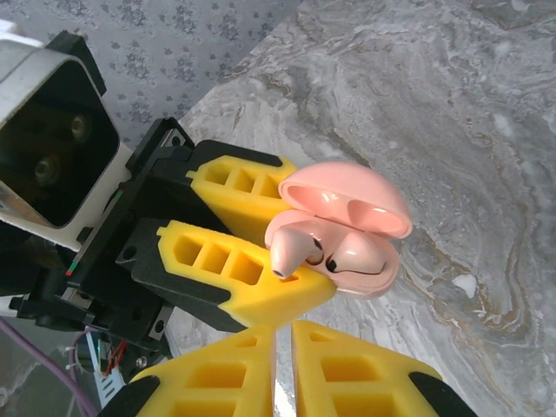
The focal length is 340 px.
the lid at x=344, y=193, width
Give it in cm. Roughly 2.0 cm.
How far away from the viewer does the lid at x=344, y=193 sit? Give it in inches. The depth is 4.2 in.
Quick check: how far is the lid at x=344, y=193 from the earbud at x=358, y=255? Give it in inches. I'd say 0.8 in.
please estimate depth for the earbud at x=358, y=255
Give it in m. Maybe 0.108 m.
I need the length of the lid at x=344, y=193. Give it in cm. About 3.9 cm, I think.
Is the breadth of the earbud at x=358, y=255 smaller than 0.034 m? Yes.
